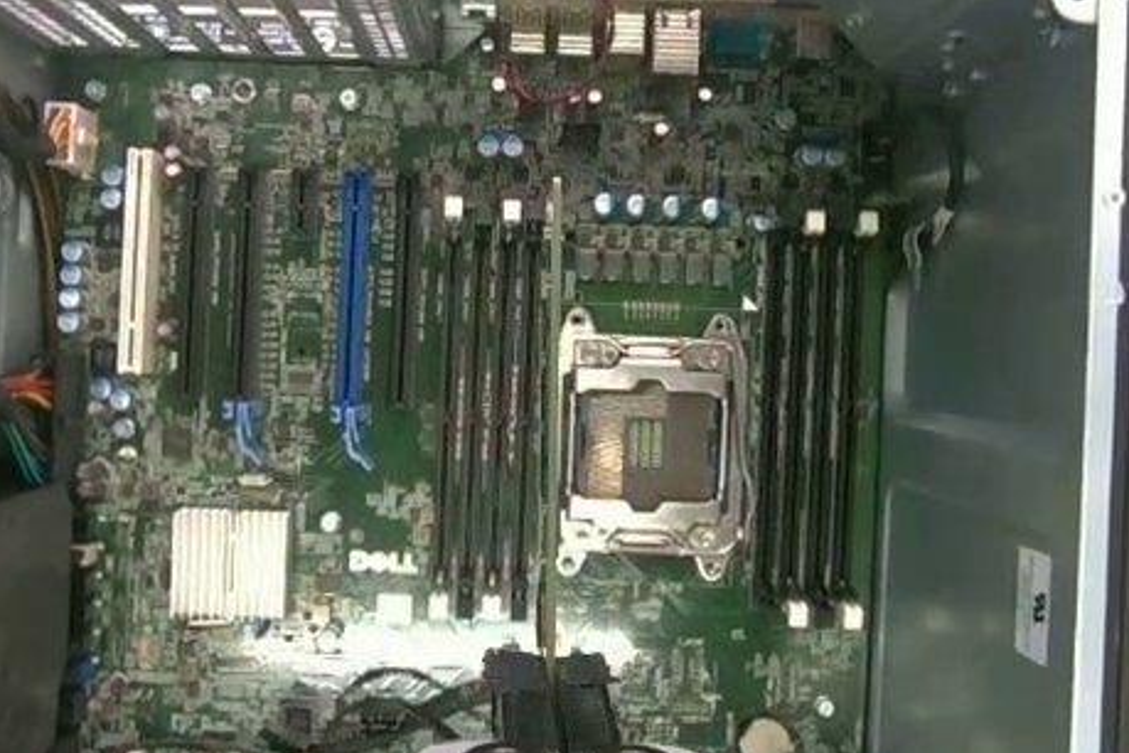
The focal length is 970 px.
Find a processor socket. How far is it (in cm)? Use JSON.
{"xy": [657, 478], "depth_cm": 37.6}
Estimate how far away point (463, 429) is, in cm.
37.7
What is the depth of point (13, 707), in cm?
31.8
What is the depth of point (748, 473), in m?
0.377
